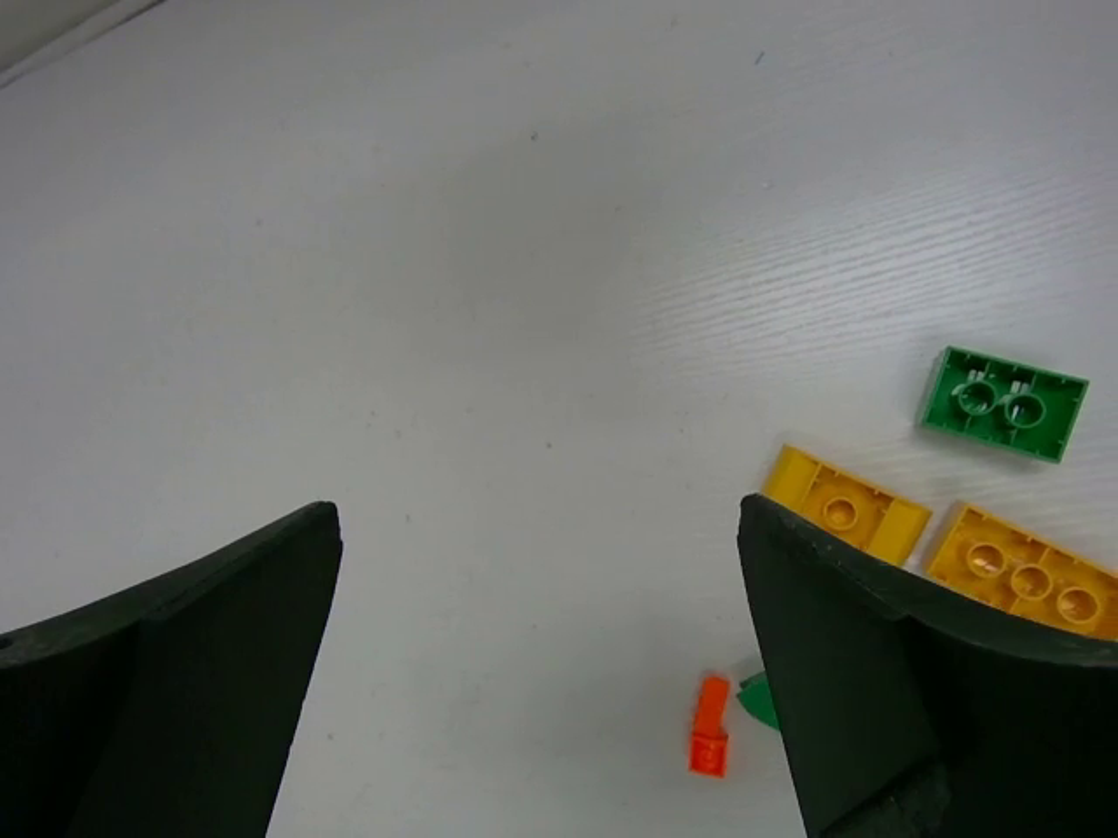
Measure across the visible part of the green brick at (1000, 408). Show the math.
Actual span ≈ 3.2 cm
Edge pixels: (990, 446), (1014, 362)
Apparent span = √((1014 − 990)² + (446 − 362)²) = 87 px
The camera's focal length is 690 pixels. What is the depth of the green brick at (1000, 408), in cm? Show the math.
Depth = focal length × actual span / apparent span = 690 × 3.2 / 87 = 25.4 cm
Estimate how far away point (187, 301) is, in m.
0.418
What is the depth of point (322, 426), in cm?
38.1
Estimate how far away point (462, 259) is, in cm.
35.3
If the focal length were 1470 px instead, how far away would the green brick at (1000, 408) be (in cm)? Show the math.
Depth = focal length × actual span / apparent span = 1470 × 3.2 / 87 = 54.1 cm
